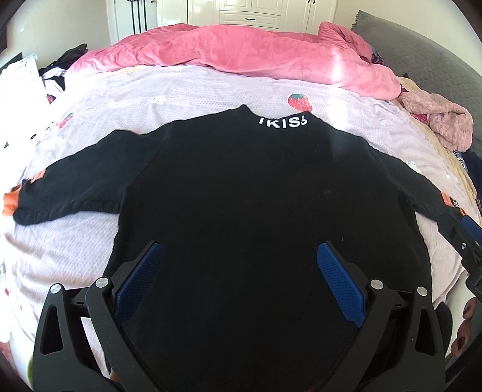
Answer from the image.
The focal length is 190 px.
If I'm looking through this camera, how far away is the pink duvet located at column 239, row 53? 424 millimeters
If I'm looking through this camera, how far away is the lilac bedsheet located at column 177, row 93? 358 millimeters
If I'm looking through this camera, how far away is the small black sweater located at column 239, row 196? 218 millimeters
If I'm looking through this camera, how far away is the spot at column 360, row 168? 267 millimeters
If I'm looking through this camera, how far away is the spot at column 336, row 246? 189 millimeters
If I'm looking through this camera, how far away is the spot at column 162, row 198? 198 millimeters
